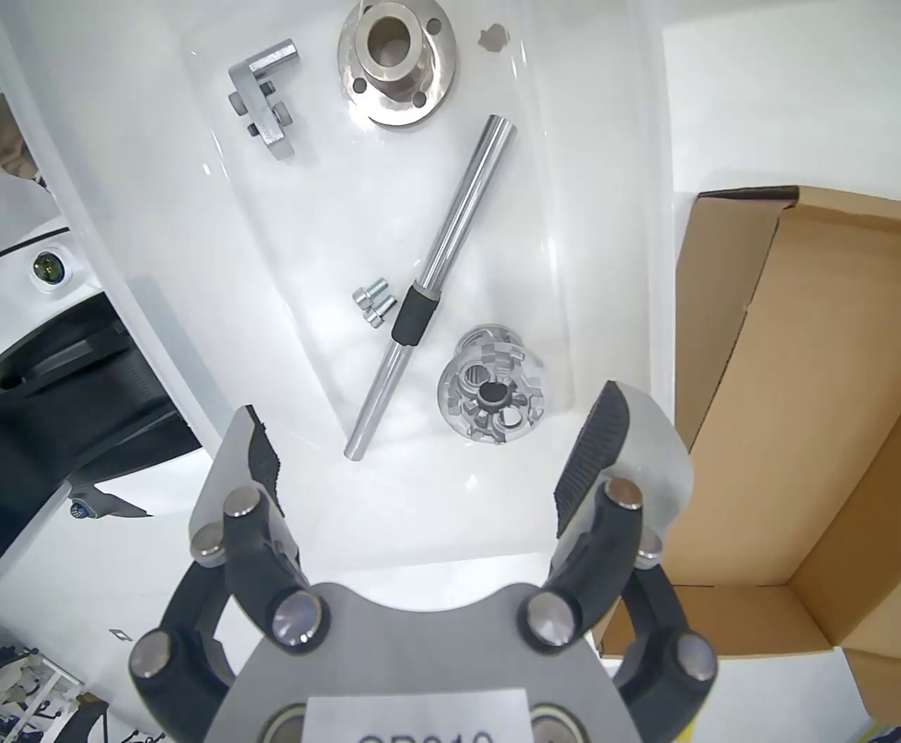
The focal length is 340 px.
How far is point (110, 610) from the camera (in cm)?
149.7
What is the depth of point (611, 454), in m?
0.086
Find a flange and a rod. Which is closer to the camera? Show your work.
Flange: pixel (395, 47), depth ≈ 15.0 cm
Rod: pixel (417, 308), depth ≈ 20.6 cm
Comparison: 15.0 < 20.6
Closer: flange
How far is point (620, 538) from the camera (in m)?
0.070
